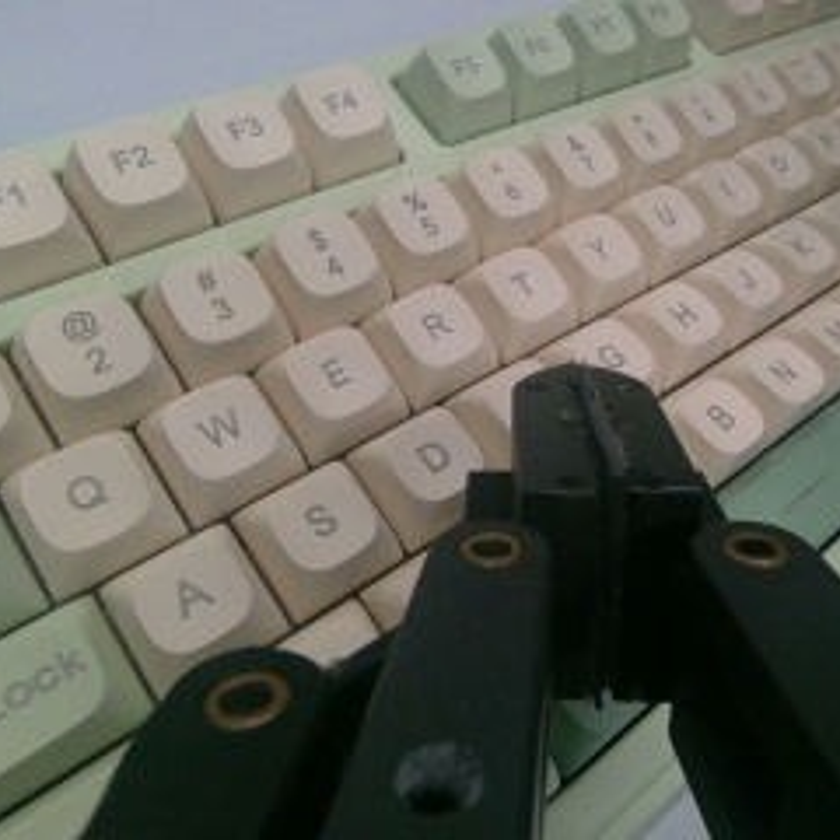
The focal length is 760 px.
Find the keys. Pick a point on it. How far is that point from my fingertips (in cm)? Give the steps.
Where the fingertips would meet: at (564, 433), depth ≈ 11.2 cm
Keys: at (334, 376), depth ≈ 11.5 cm
Forward = object depth - fingertip depth = 11.5 - 11.2 = 0.3 cm
Right of the fingertips ≈ -3.4 cm
Down from the fingertips ≈ -0.9 cm
Straight-line distance = √(forward² + right² + down²) = √(0.3² + (-3.4)² + (-0.9)²) = 3.5 cm
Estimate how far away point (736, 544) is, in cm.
7.4
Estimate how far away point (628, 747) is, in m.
0.10
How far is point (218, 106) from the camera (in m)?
0.13
